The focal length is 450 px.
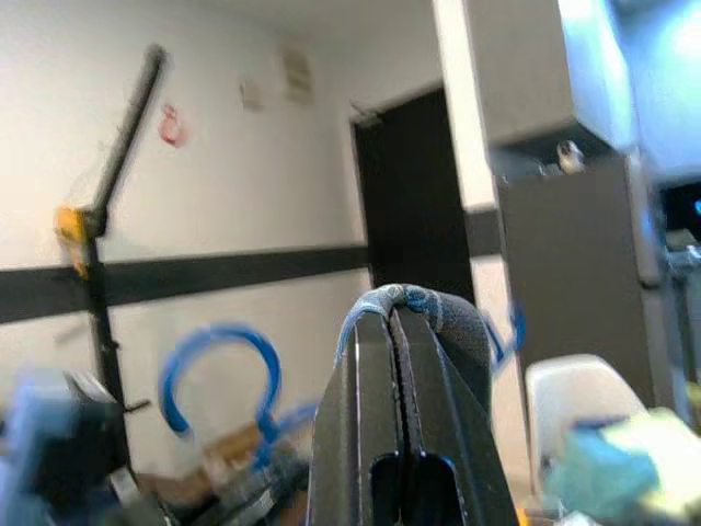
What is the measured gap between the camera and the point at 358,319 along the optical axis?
4.12 inches

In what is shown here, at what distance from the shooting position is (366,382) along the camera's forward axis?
0.08 meters

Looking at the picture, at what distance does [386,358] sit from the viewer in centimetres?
8.3

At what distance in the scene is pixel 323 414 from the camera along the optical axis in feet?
0.29

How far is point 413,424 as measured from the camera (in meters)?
0.07

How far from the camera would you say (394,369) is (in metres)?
0.08

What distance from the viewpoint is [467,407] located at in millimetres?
76

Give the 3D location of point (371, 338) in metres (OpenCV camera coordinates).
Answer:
(0.004, 0.017, 0.092)

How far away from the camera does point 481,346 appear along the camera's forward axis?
0.13m

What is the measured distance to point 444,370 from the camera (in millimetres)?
81

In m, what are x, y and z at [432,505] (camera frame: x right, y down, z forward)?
(0.013, 0.038, 0.068)

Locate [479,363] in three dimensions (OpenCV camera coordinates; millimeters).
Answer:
(37, 31, 129)
